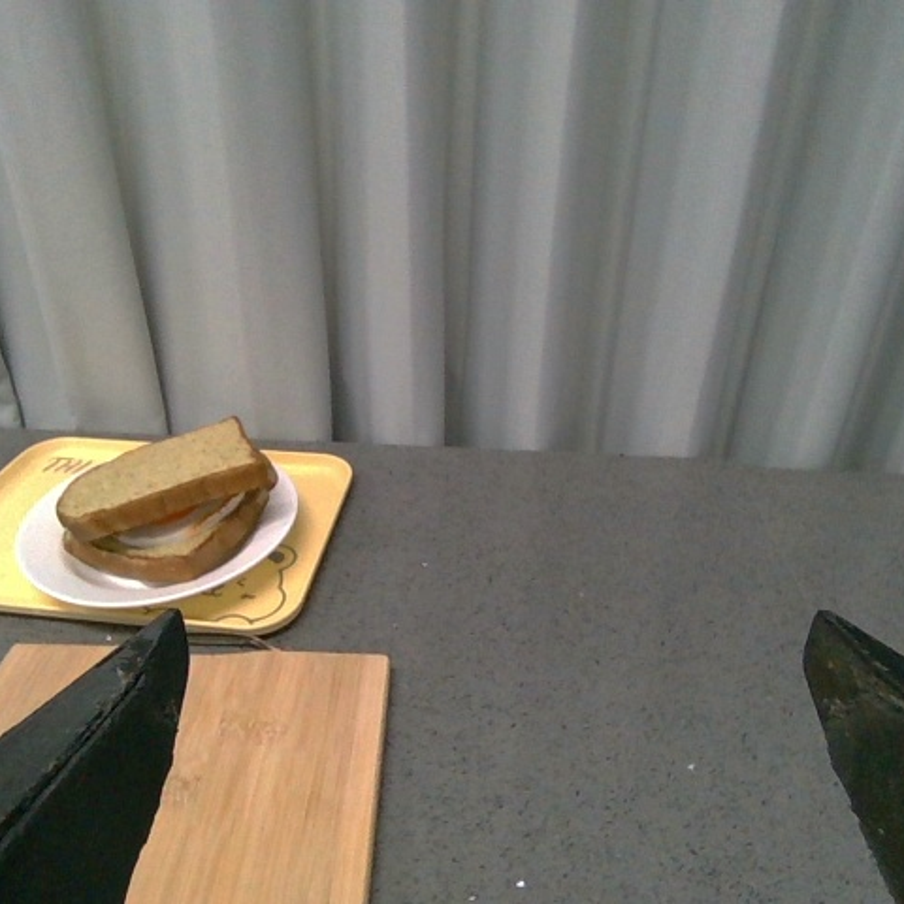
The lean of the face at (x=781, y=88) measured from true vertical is 2°.
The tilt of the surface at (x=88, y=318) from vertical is 8°.
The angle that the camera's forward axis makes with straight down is 61°.
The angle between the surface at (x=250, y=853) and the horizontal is 0°.
